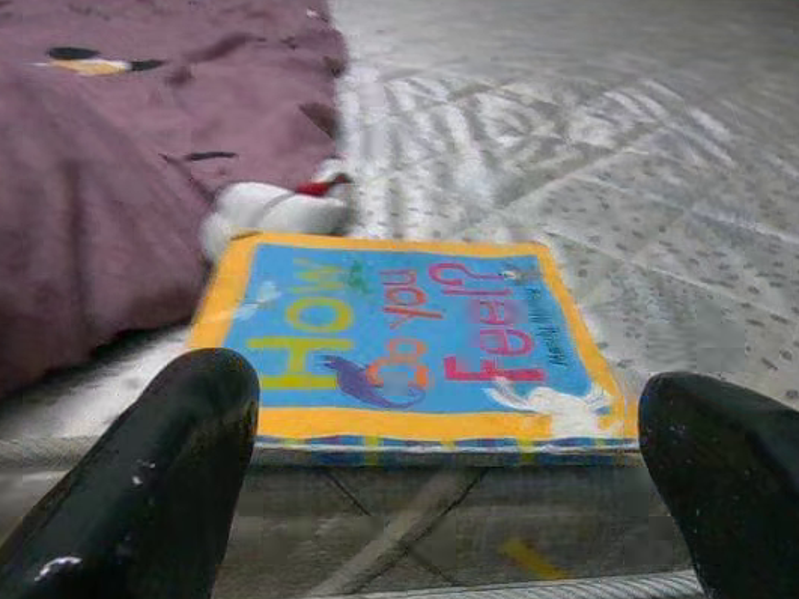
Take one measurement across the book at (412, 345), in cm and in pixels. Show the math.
Physical size ~ 18.4 cm
Opposite edges: (190, 337), (599, 353)
Size in the image = sqrt((599 - 190)**2 + (353 - 337)**2) = 409 px
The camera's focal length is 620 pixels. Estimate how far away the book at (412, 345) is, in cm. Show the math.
Distance = focal length * physical size / size in the image = 620 * 18.4 / 409 = 27.9 cm
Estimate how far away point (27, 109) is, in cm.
28.0
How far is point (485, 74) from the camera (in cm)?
72.1
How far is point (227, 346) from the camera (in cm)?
26.5
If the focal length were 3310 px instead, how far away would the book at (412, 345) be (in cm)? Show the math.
Distance = focal length * physical size / size in the image = 3310 * 18.4 / 409 = 148.9 cm
